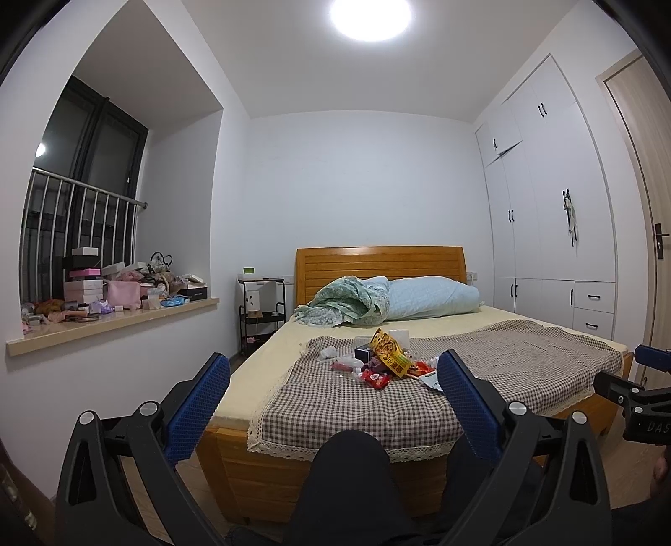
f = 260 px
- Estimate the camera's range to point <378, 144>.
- 102.3 in
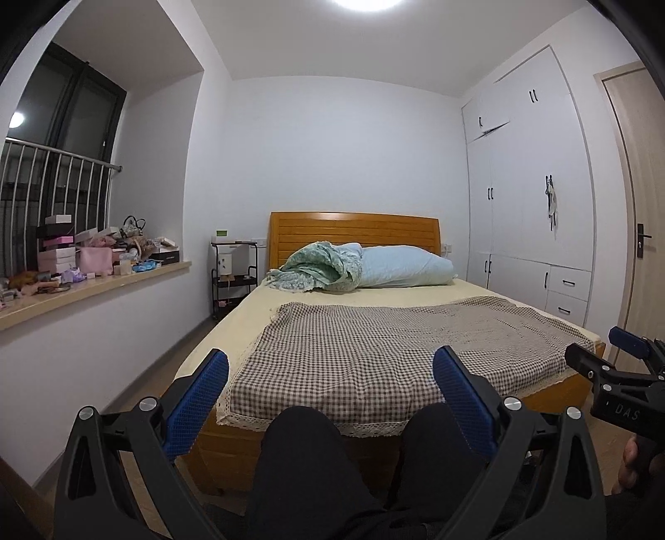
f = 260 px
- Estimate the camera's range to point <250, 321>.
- 41.3 in
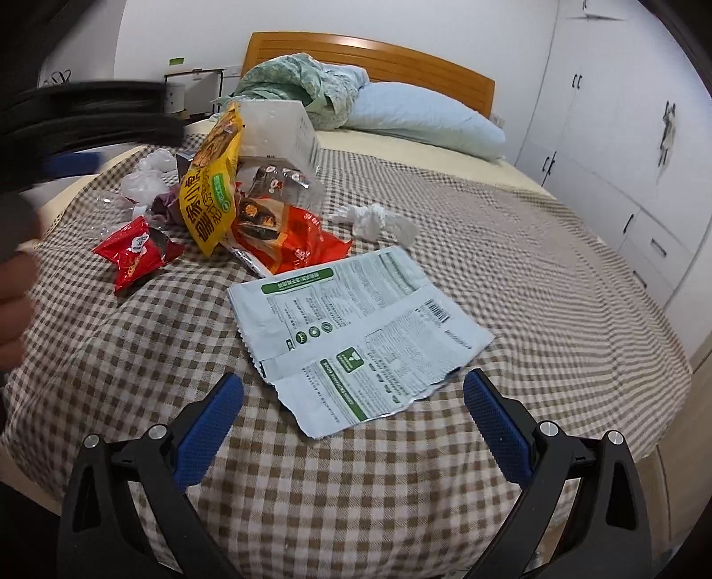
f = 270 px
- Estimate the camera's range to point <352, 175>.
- 19.6 in
